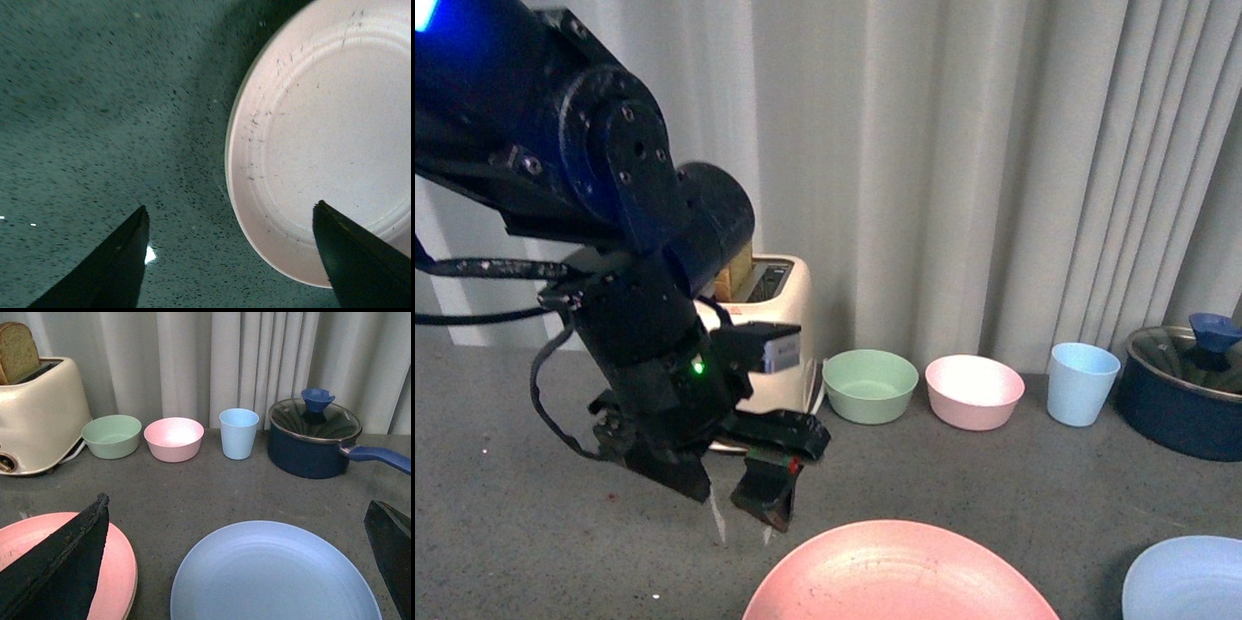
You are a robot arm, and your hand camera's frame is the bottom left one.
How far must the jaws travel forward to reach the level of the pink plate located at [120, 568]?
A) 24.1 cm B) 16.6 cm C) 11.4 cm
B) 16.6 cm
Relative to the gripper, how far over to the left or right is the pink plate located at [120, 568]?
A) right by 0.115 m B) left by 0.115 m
B) left by 0.115 m
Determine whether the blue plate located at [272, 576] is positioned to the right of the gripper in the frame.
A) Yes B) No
A) Yes
